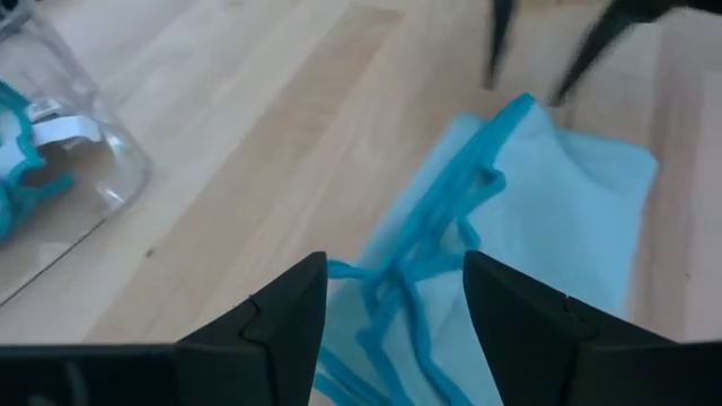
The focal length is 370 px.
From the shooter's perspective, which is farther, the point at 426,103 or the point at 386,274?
the point at 426,103

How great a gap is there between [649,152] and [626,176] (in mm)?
27

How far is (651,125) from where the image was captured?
0.221 meters

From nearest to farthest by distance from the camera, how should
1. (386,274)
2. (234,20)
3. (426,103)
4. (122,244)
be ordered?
(386,274) → (122,244) → (426,103) → (234,20)

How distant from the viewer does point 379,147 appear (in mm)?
228

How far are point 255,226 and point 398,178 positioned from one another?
0.282 feet

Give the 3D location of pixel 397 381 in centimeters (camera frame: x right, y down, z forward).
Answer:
(1.5, 7.6, 15.7)

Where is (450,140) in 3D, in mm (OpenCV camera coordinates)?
(53, -41, 225)

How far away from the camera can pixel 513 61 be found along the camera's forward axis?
25.9 centimetres

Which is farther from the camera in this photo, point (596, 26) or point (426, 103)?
point (426, 103)

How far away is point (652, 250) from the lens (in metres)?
0.180

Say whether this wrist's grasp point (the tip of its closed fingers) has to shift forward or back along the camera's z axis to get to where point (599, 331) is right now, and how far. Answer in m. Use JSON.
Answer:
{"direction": "back", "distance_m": 0.049}

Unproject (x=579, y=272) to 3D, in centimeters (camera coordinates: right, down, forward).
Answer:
(10.5, 3.2, 17.7)

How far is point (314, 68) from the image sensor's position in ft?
0.889

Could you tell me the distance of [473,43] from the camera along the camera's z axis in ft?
0.897

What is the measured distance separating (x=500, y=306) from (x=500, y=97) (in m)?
0.195

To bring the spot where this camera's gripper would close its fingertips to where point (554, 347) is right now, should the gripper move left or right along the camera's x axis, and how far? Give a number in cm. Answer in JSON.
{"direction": "right", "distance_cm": 2.4}

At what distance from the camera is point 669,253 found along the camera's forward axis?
17.9 centimetres

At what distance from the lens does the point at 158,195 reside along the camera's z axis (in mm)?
220

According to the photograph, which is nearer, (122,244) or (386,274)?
(386,274)

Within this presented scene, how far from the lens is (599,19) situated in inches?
7.35

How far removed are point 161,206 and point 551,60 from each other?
277 mm

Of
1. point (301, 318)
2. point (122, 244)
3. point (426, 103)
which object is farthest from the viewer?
point (426, 103)

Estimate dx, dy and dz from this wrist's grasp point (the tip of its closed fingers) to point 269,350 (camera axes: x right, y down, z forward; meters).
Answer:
(-0.025, 0.004, -0.051)

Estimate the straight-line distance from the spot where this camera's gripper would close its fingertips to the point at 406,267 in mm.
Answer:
72

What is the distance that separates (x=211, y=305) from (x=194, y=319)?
1.0 centimetres

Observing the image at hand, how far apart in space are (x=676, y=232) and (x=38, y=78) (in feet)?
1.469
